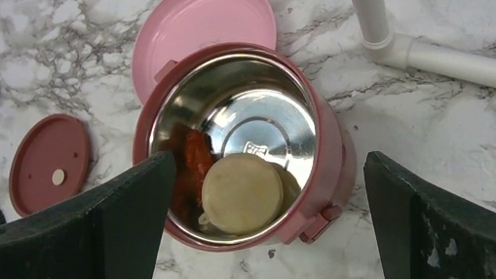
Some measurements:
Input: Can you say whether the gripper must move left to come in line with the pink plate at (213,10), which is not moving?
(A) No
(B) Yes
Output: (B)
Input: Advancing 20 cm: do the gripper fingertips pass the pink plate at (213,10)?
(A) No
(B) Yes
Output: (A)
